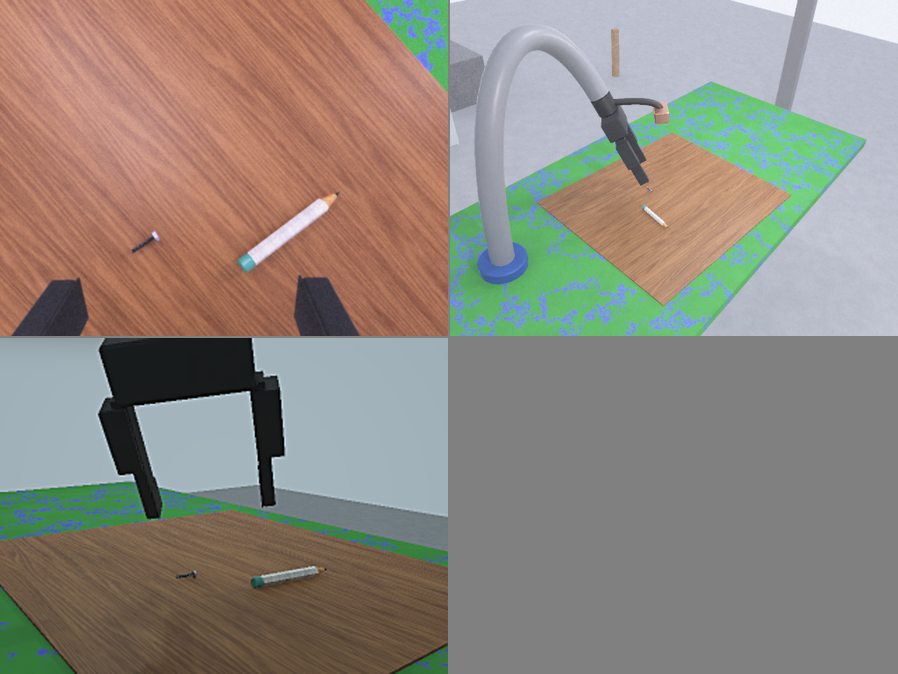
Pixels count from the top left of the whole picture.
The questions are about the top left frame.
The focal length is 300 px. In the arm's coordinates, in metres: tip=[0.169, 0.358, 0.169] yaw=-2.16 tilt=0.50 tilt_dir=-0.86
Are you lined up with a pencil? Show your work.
Pencil: at (285, 233)
Spot straight below the gripper: (181, 266)
Gap right in the image ≈ 0.070 m
Gap up in the image ≈ 0.021 m
Image right, in the arm's axes = (cos(yaw), sin(yaw)) = (cos(-2.16), sin(-2.16)) = (-0.556, -0.831)
Image up, in the arm's axes = (-sin(yaw), cos(yaw)) = (0.831, -0.556)
Move = gap right * image right + gap up * image up = 0.070 * (-0.556, -0.831) + 0.021 * (0.831, -0.556) = (-0.021, -0.070) m
Target = tip + move = (0.169, 0.358) + (-0.021, -0.070) = (0.148, 0.288) m
Distance to move = sqrt((-0.021)^2 + (-0.070)^2) = 0.073 m
Lined up (within 0.02 m)? 0.073 >= 0.02, so no
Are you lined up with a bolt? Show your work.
Bolt: at (146, 242)
Spot straight below the gripper: (181, 266)
Gap right in the image ≈ -0.023 m
Gap up in the image ≈ 0.017 m
Image right, in the arm's axes = (cos(yaw), sin(yaw)) = (cos(-2.16), sin(-2.16)) = (-0.556, -0.831)
Image up, in the arm's axes = (-sin(yaw), cos(yaw)) = (0.831, -0.556)
Move = gap right * image right + gap up * image up = -0.023 * (-0.556, -0.831) + 0.017 * (0.831, -0.556) = (0.027, 0.010) m
Target = tip + move = (0.169, 0.358) + (0.027, 0.010) = (0.196, 0.368) m
Distance to move = sqrt(0.027^2 + 0.010^2) = 0.029 m
Lined up (within 0.02 m)? 0.029 >= 0.02, so no
